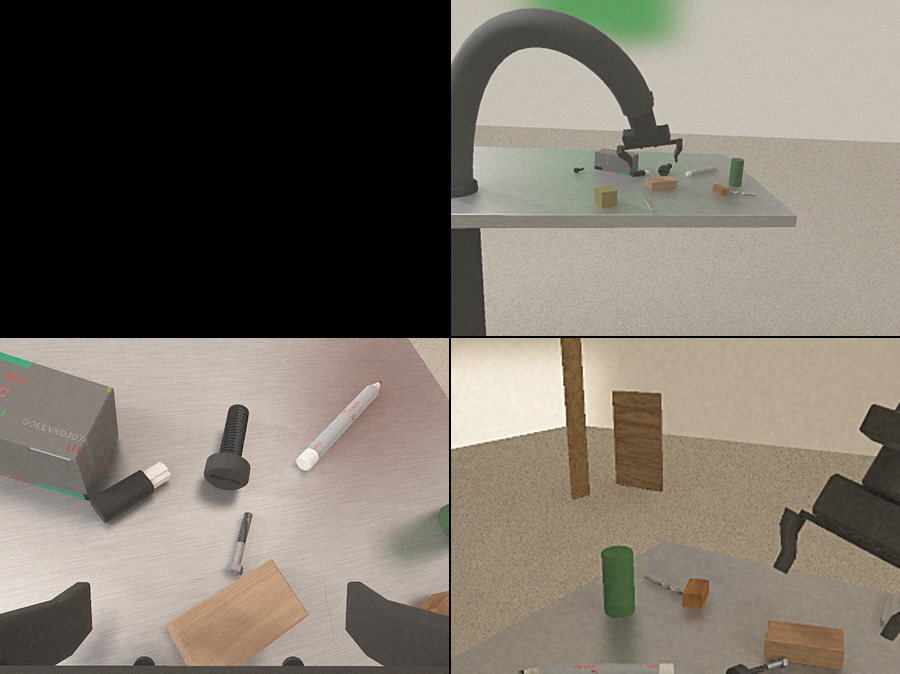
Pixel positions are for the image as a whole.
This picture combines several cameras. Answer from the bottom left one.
Which is closer to the camera if you compare the marker at (338, 427) and the block at (237, 619)? -> The block is closer to the camera.
What's the distance between the plug at (129, 491) and the surface at (190, 342)? -> Best guess: 162 millimeters.
I'd like the distance from the camera to the box at (13, 416). -> Close to 165 millimeters.
Roughly how far is the box at (13, 416) from the marker at (338, 427) in the actual scene? -> About 223 millimeters apart.
Please report the distance between the lens and the surface at (224, 454). -> The depth is 209 millimeters.
the depth at the bolt at (240, 546)? -> Maybe 208 millimeters.
